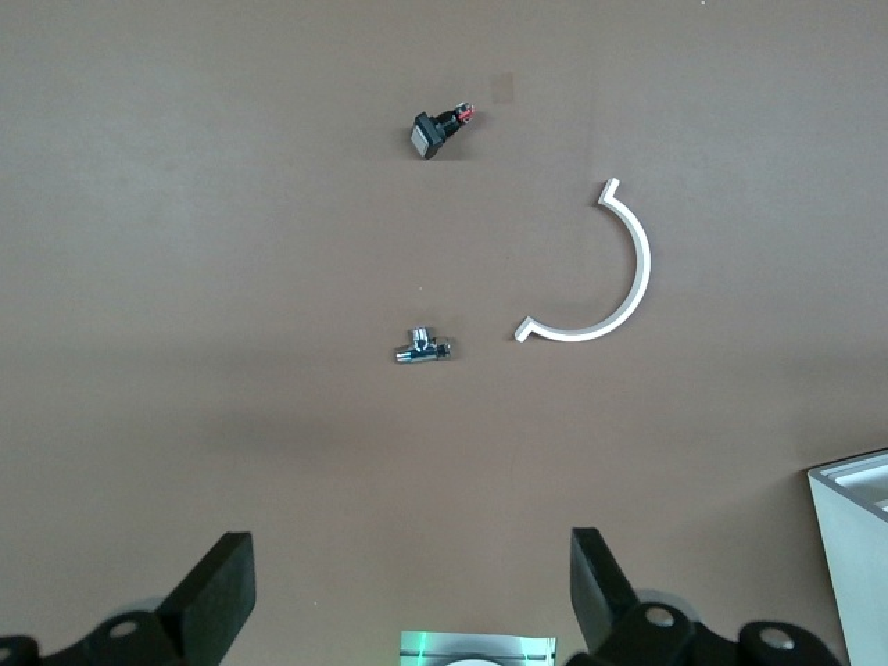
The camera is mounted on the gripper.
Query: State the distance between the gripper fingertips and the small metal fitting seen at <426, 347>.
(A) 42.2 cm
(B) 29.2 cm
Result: A
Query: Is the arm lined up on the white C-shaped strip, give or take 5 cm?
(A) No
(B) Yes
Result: A
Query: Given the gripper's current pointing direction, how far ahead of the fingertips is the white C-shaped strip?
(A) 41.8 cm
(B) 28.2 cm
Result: A
